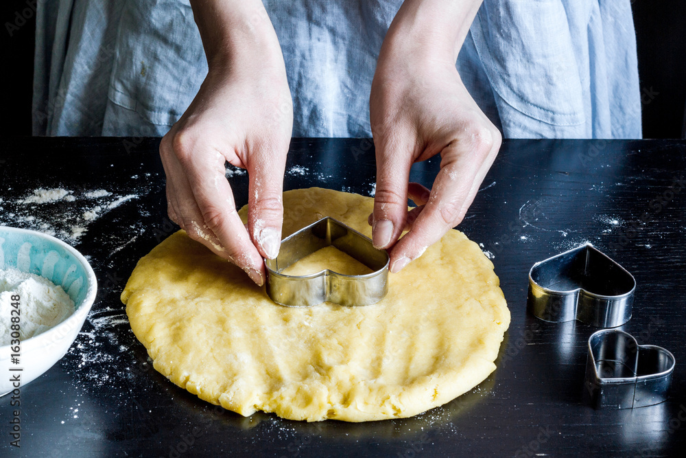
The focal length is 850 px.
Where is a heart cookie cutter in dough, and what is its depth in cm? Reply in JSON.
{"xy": [326, 277], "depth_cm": 46.9}
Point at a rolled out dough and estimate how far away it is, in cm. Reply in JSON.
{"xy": [324, 336], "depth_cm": 45.8}
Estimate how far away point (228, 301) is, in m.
0.482
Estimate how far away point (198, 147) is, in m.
0.464
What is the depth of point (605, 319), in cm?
47.6
